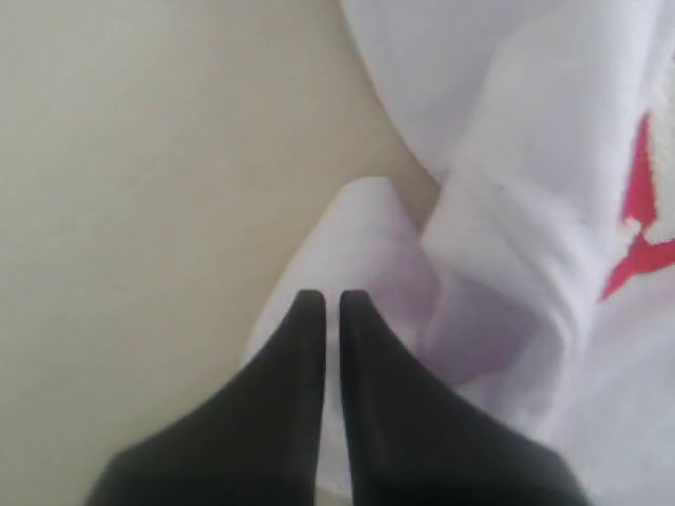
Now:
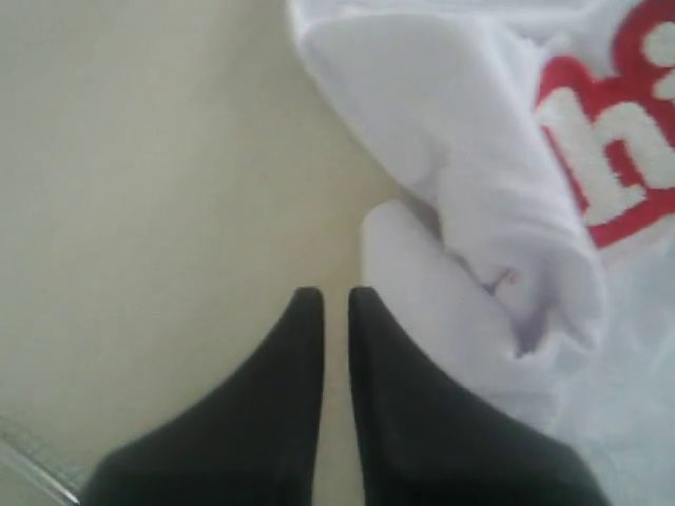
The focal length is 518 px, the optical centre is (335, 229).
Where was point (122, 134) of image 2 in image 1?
out of view
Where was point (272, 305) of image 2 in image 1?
[221, 316]
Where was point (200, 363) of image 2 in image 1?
[102, 398]
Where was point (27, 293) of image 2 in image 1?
out of view
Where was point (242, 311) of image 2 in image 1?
[172, 323]
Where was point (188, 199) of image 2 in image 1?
[91, 148]
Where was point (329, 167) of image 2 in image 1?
[322, 120]
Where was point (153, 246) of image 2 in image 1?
[27, 218]
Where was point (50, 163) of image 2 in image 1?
out of view
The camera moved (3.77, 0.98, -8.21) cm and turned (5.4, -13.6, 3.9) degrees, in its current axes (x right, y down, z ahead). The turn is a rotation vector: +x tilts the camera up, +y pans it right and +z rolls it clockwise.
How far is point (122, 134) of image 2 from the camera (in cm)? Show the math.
Same point in image 1: out of view, so can't triangulate
Estimated depth ≈ 26.6 cm
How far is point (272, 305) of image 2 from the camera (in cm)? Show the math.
Same point in image 1: (221, 316)
Lens distortion: small
Without the rotation = (221, 316) rotated by (-5.4, 13.6, -3.9) degrees = (352, 368)
Disparity in x = 352 − 272 = 80 px
Pixels from centre = 352 − 335 = 17 px
Depth = (focal length × move right − pixels from centre × move ahead) ÷ disparity = (518 × 3.77 − 17 × (-8.21)) ÷ 80 = (1952.86 − (-139.57)) ÷ 80 = 2092.43 ÷ 80 = 26.2 cm
